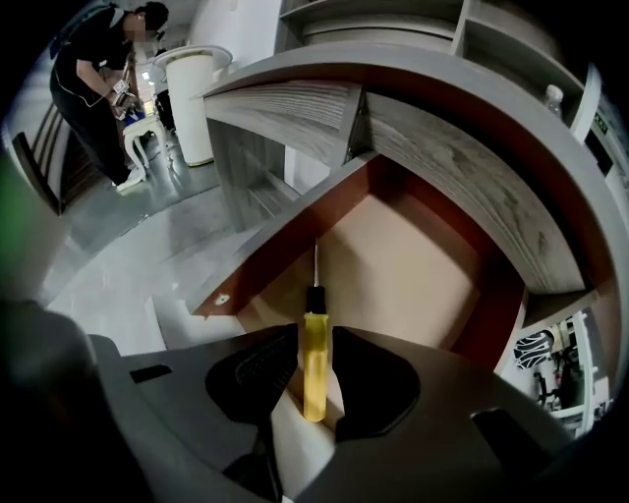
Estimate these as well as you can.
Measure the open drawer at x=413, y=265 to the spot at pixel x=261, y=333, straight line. 13.9 centimetres
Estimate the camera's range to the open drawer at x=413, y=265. 12.7 centimetres
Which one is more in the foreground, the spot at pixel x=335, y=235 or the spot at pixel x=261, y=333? The spot at pixel x=261, y=333
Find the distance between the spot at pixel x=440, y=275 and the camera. 11.9 centimetres
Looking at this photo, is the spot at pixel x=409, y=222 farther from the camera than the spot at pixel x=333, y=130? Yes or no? Yes
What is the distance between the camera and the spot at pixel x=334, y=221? 14.2 centimetres
